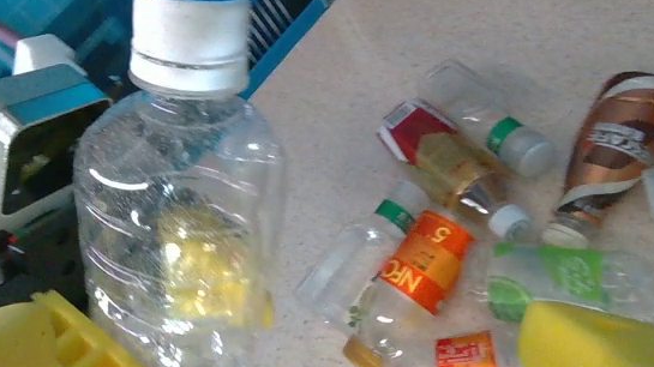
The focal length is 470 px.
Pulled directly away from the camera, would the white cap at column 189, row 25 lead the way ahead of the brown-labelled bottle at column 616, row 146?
No
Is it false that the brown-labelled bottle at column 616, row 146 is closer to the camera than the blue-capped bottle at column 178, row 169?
Yes
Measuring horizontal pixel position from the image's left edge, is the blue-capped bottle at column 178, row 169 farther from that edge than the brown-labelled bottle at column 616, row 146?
No
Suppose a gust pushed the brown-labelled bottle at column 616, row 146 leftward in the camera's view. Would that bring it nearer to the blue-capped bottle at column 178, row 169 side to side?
Yes
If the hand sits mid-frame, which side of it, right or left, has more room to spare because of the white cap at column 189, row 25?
Right
